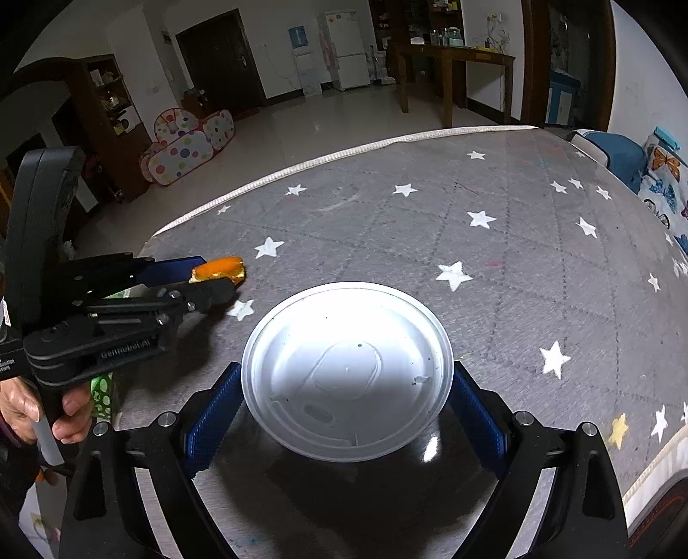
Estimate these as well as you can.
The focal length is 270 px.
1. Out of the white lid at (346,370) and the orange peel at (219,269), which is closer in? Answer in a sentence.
The white lid at (346,370) and the orange peel at (219,269) differ in depth, and the closer of them is the white lid.
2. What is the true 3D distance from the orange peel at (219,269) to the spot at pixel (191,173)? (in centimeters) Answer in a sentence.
distance from the orange peel at (219,269) to the spot at pixel (191,173) is roughly 282.6 cm
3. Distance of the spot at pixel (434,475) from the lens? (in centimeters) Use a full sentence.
The camera's distance to the spot at pixel (434,475) comes out to 10.1 cm.
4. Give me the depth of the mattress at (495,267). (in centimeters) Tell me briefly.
The mattress at (495,267) is at a depth of 16.5 cm.
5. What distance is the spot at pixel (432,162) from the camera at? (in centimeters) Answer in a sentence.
Relative to the camera, the spot at pixel (432,162) sits at a depth of 25.8 cm.
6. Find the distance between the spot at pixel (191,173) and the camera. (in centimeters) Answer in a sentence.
The distance from the camera to the spot at pixel (191,173) is 223.7 cm.
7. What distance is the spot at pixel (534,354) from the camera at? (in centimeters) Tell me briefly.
The spot at pixel (534,354) sits 12.4 cm from the camera.
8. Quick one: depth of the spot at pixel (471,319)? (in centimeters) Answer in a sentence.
The scene depth at the spot at pixel (471,319) is 14.7 cm.
